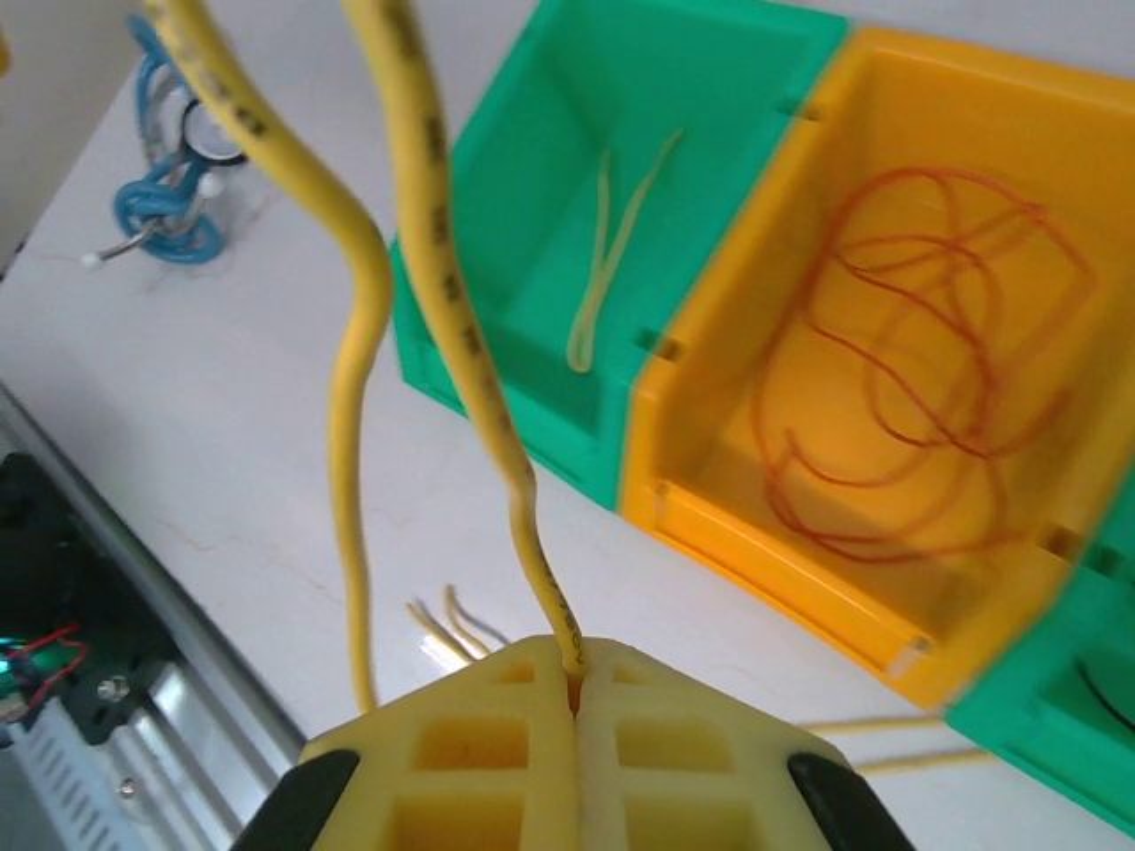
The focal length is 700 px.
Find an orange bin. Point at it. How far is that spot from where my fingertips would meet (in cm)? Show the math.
Where the fingertips would meet: at (574, 674), depth ~ 9.4 cm
Orange bin: at (884, 403), depth ~ 26.3 cm
Forward = object depth - fingertip depth = 26.3 - 9.4 = 16.9 cm
Right of the fingertips ~ 12.0 cm
Down from the fingertips ~ -4.2 cm
Total distance = sqrt(forward**2 + right**2 + down**2) = sqrt(16.9**2 + 12.0**2 + (-4.2)**2) = 21.1 cm
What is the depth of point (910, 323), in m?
0.27
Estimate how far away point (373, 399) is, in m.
0.36
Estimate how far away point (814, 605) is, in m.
0.22
